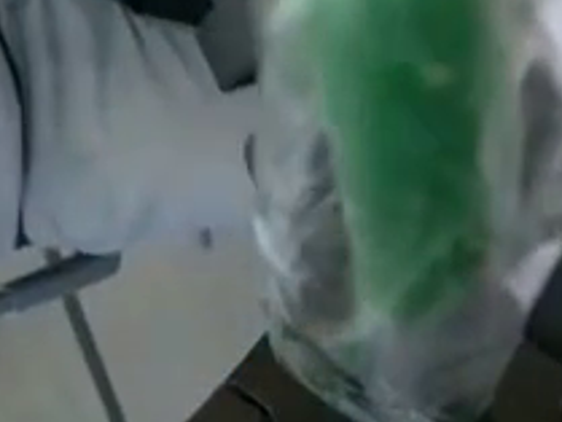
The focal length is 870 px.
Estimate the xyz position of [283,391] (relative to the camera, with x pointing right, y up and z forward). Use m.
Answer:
(0.000, -0.015, 0.074)

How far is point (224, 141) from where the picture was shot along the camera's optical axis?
0.756 m

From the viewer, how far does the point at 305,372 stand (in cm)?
7.6

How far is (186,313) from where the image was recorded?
158.7 centimetres

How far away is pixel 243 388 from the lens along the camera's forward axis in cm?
7.4

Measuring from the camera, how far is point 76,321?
5.966 feet

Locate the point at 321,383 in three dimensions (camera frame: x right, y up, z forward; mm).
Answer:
(3, -14, 74)

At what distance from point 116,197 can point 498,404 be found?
0.727 m

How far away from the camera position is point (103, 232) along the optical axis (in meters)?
0.809

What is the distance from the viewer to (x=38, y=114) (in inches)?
29.74

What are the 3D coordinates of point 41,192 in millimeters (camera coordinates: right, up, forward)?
(-216, 18, 781)

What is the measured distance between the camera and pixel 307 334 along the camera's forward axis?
72 mm

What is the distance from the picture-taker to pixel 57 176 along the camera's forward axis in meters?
0.773
